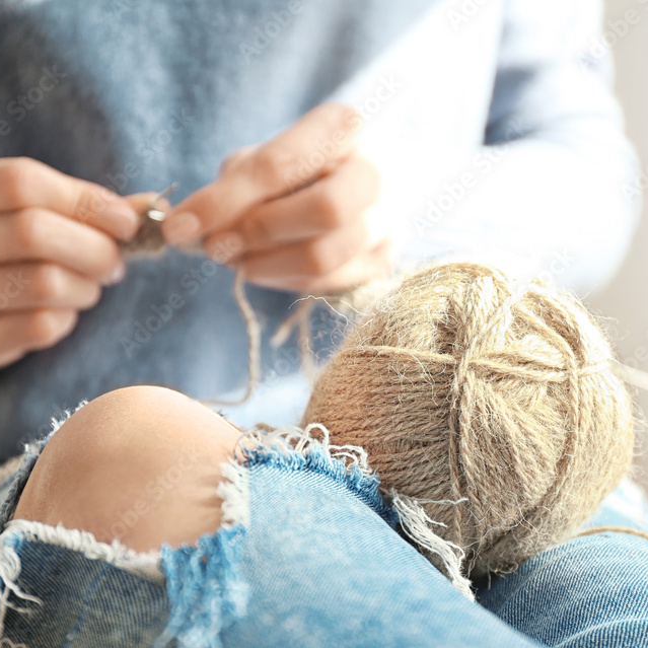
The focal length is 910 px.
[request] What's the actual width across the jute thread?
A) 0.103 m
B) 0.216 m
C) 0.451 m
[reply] A
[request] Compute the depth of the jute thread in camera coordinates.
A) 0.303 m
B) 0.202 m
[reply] A
